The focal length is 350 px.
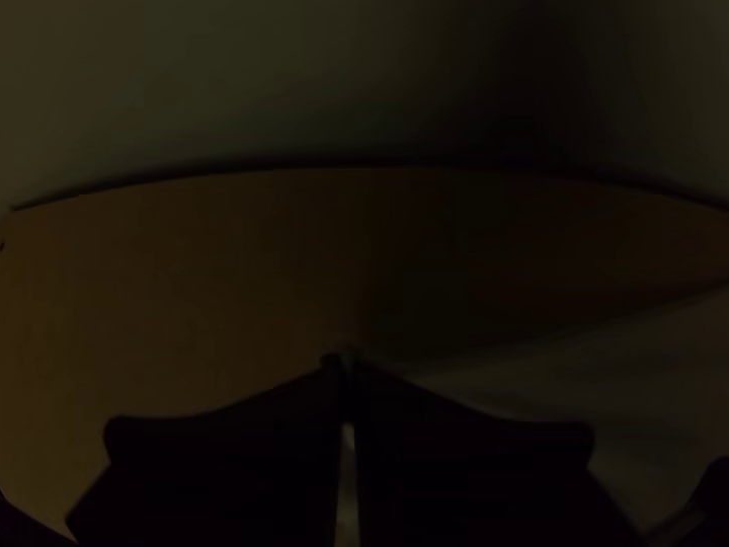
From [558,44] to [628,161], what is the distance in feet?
0.409

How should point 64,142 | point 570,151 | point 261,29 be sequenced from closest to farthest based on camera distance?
point 261,29 → point 64,142 → point 570,151

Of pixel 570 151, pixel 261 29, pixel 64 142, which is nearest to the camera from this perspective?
pixel 261 29

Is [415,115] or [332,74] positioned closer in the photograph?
[332,74]

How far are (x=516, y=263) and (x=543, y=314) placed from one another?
0.027 metres

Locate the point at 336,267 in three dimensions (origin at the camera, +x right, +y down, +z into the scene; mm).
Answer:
(-12, -2, 153)

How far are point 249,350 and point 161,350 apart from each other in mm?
44

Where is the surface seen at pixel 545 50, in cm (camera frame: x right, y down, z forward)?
(8.2, -10.0, 11.7)

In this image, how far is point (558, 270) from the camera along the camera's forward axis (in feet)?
0.515

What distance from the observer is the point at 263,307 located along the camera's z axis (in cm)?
14.6

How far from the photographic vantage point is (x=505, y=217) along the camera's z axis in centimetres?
16.5

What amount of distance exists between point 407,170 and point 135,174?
158 millimetres

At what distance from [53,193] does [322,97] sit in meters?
0.197

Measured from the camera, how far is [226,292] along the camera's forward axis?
0.484 feet

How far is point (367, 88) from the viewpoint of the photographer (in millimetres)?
142

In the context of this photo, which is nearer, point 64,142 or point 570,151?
point 64,142

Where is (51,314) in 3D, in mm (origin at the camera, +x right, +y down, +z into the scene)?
(-178, 23, 138)

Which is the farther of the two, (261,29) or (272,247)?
(272,247)

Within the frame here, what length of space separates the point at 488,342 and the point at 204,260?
0.130 meters

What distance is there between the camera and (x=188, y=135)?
0.507ft

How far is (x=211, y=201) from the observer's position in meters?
0.162

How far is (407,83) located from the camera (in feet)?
0.459

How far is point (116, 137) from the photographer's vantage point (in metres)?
0.142
